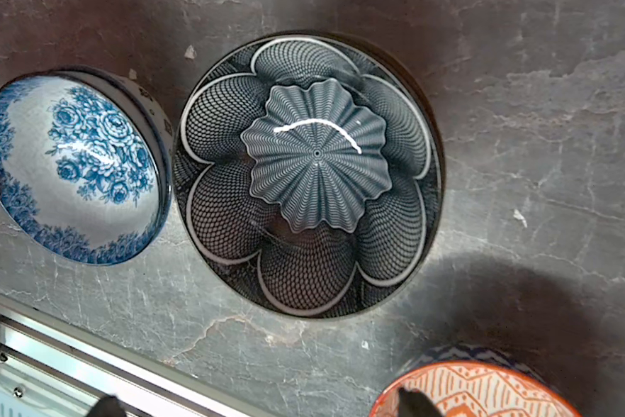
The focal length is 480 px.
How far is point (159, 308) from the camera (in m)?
0.374
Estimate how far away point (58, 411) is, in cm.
43.6
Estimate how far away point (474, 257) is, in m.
0.283
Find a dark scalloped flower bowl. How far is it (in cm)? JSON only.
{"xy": [311, 174], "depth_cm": 24.1}
